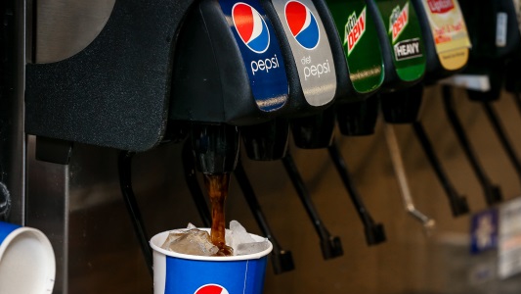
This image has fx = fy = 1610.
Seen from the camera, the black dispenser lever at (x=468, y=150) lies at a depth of six feet.
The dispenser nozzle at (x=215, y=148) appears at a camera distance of four feet.
